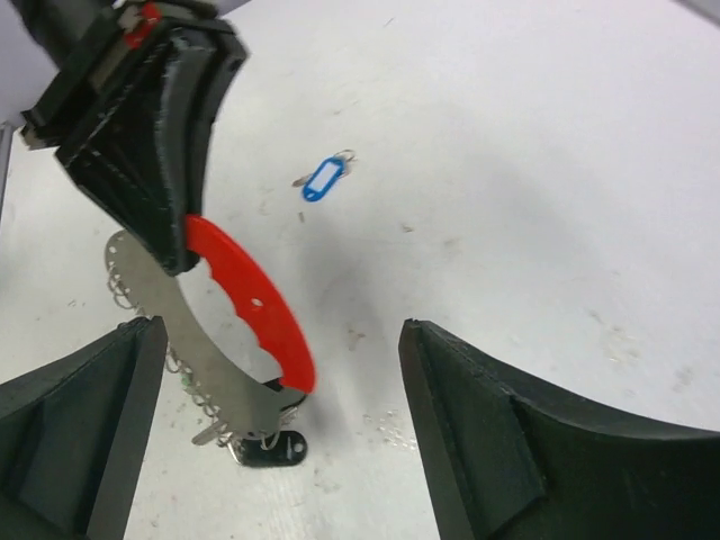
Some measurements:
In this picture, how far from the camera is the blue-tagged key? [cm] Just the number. 44.0
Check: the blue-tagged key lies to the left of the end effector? No.
